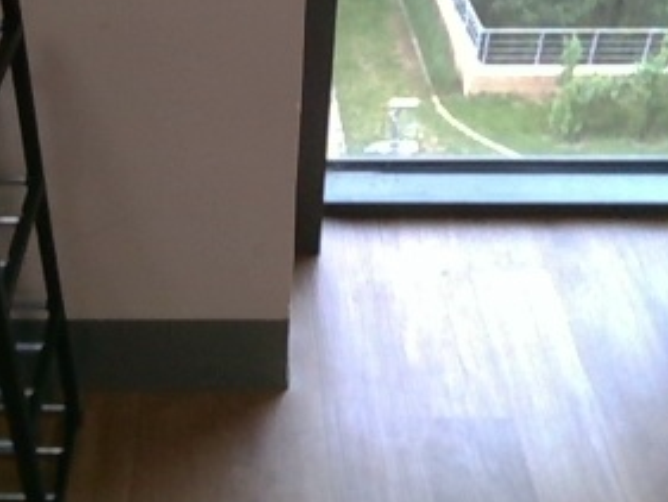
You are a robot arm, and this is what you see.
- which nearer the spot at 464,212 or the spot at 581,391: The spot at 581,391
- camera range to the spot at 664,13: 1.23 m
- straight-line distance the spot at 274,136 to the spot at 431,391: 0.47 m
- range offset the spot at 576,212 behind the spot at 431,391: 0.28 m
